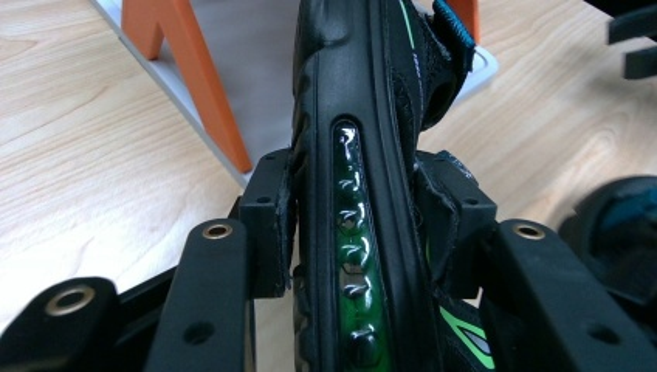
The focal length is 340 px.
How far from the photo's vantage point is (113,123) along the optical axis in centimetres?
19.9

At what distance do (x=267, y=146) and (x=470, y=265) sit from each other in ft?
0.471

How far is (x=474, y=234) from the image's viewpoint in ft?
0.261

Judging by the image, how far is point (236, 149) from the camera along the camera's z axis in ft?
0.574

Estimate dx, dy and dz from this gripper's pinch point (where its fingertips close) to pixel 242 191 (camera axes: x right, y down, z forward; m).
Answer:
(-0.053, 0.008, 0.082)

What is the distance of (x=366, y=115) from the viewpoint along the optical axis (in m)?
0.092

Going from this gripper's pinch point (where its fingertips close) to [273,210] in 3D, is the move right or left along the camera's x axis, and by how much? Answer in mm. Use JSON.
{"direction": "left", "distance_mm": 18}

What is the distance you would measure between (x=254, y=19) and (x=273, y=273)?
0.243 m

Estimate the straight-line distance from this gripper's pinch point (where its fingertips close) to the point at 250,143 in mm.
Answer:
105

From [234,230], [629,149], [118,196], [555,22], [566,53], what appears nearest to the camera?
[234,230]

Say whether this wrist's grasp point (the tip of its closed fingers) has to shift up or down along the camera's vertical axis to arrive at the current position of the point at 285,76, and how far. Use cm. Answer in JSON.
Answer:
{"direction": "up", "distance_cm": 7.3}

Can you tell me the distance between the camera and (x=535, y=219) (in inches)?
8.61

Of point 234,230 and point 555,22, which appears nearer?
point 234,230

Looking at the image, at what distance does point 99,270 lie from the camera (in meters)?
0.155

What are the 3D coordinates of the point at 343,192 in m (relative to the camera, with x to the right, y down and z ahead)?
(0.004, 0.002, 0.084)

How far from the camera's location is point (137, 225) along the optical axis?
0.169 meters

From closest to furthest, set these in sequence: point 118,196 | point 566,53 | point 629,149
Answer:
1. point 118,196
2. point 629,149
3. point 566,53

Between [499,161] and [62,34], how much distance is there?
1.046ft

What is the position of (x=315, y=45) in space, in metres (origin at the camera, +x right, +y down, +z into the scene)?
(-0.004, -0.042, 0.100)

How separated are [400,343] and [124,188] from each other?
0.167 meters

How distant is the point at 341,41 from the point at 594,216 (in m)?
0.188

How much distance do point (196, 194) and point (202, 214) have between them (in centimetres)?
1.3

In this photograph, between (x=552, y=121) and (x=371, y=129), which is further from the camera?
(x=552, y=121)

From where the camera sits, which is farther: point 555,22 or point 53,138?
point 555,22

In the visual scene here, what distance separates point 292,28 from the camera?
0.268 m

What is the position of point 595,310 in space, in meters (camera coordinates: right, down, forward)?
(0.043, 0.020, 0.053)

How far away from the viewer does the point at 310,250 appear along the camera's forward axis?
0.080 meters
